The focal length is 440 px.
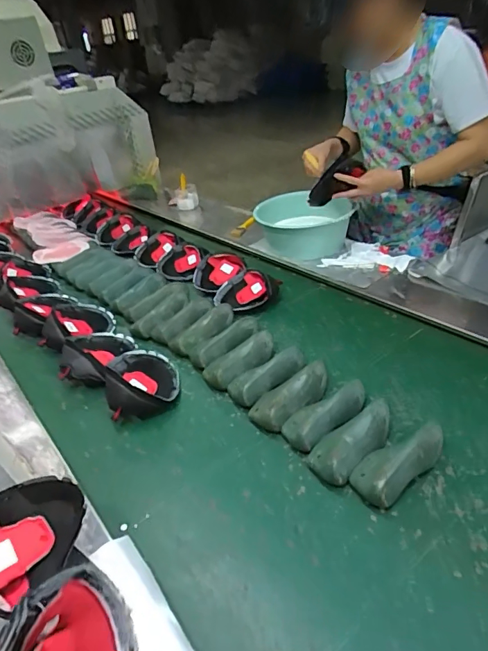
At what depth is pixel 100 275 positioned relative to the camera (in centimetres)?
138.8

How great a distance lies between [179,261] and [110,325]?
378 mm

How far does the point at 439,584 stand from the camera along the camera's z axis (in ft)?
1.87

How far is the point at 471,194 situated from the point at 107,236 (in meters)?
1.29

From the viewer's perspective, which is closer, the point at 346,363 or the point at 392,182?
the point at 346,363

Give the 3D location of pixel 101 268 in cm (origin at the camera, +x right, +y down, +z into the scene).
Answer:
(-45.3, -18.0, 141.5)

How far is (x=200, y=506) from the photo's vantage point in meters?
0.70

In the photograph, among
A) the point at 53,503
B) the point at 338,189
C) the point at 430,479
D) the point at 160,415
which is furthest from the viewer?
the point at 338,189

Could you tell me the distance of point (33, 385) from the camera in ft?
3.43

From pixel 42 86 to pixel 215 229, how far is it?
946 mm

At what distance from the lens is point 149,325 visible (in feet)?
3.75

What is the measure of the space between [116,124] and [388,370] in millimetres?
1729

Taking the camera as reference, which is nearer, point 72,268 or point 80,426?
point 80,426

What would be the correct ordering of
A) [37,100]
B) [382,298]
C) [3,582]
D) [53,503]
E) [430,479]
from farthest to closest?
[37,100] > [382,298] > [430,479] > [53,503] > [3,582]

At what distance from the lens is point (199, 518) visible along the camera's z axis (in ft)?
2.24

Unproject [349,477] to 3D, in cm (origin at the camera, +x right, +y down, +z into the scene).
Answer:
(16.7, 24.1, 70.7)

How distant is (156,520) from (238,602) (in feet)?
0.56

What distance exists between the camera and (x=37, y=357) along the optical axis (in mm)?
1125

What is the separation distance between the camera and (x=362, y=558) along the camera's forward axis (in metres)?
0.61

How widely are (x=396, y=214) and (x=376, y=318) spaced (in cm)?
47.7

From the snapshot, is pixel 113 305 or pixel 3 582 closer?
pixel 3 582

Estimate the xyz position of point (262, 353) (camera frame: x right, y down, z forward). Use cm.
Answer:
(4.0, 6.1, 97.3)

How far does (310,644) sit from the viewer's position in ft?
1.78
